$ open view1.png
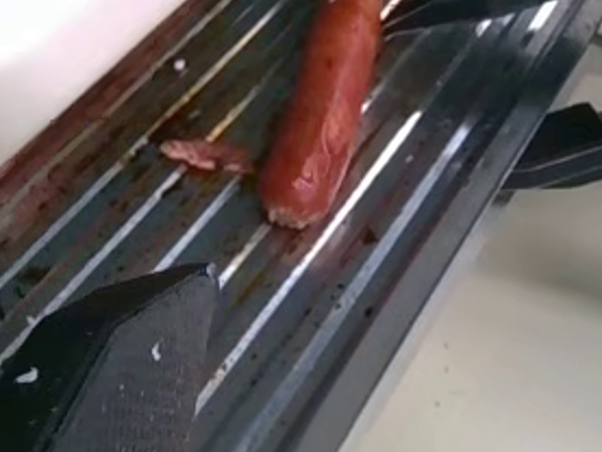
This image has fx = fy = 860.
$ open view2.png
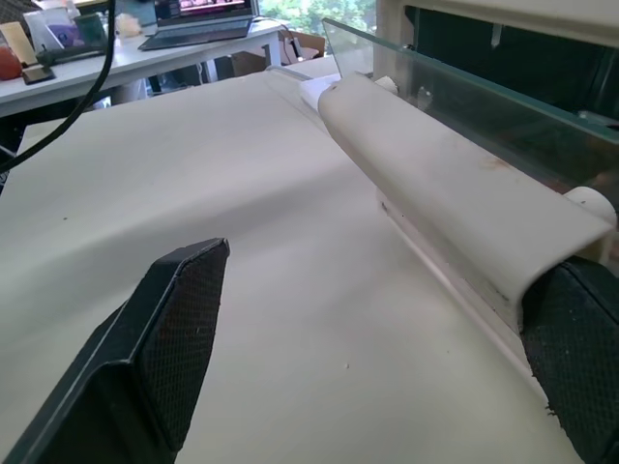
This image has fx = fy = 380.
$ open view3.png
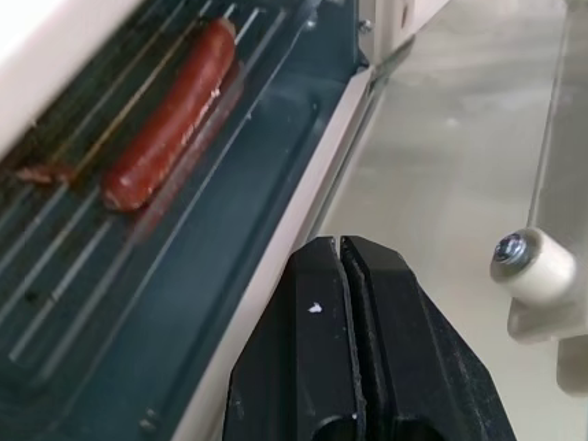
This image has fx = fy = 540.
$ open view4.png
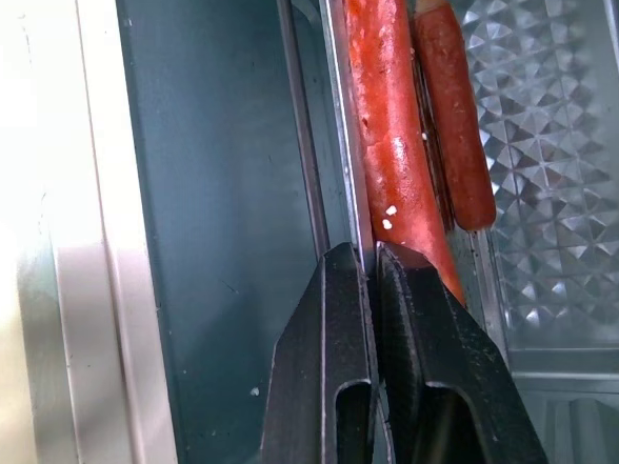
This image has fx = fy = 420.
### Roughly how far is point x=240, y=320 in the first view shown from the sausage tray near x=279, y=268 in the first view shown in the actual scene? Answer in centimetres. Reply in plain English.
Roughly 1.6 cm.

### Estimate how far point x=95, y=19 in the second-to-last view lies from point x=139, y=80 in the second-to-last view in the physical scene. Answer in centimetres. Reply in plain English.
It comes to 17.4 cm.

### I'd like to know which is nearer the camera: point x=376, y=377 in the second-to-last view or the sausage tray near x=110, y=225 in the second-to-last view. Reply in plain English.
Closer: point x=376, y=377 in the second-to-last view

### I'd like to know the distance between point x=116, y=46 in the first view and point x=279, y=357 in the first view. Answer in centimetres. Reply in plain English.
Around 10.9 cm, point to point.

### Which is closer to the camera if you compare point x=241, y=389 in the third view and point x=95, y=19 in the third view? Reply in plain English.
The closer one is point x=241, y=389 in the third view.

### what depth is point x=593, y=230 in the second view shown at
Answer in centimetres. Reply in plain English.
It's 7.7 cm away.

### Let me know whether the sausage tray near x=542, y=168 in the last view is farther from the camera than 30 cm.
Nope

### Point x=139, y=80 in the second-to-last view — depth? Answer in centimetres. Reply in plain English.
About 25.5 cm from the camera.

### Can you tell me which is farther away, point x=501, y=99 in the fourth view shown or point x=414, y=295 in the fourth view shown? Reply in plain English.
The more distant is point x=501, y=99 in the fourth view shown.

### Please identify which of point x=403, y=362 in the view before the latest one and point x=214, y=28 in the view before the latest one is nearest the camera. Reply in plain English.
Looks like point x=403, y=362 in the view before the latest one.

